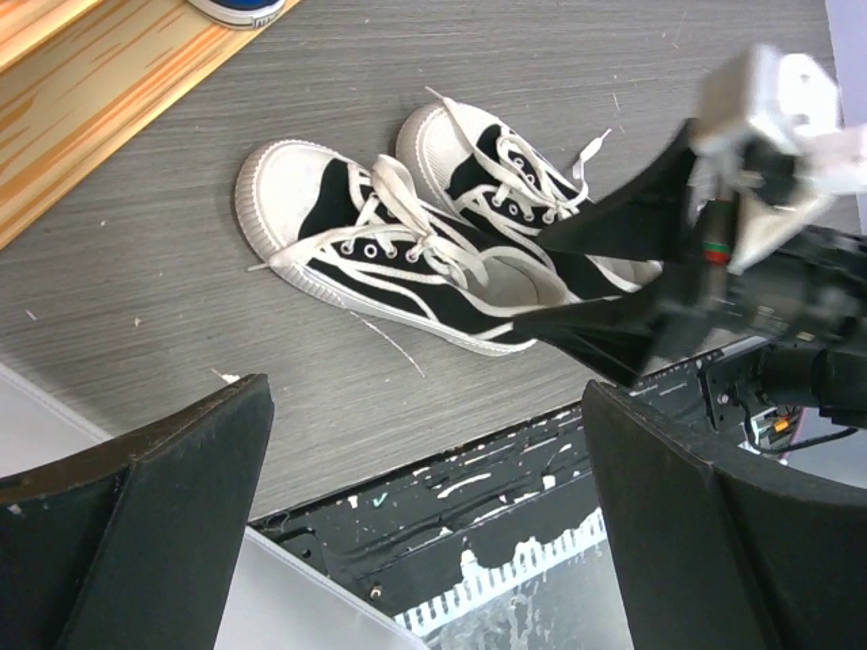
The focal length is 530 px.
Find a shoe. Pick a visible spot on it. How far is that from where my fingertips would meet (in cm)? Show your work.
Where the fingertips would meet: at (425, 387), depth ≈ 14.9 cm
Shoe: at (347, 233), depth ≈ 34.8 cm
Ahead = object depth - fingertip depth = 34.8 - 14.9 = 19.9 cm
Right of the fingertips ≈ -5.4 cm
Down from the fingertips ≈ -7.8 cm
Distance = sqrt(ahead^2 + right^2 + down^2) = sqrt(19.9^2 + (-5.4)^2 + (-7.8)^2) = 22.0 cm
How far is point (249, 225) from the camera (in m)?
0.352
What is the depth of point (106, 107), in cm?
32.3
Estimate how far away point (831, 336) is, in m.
0.244
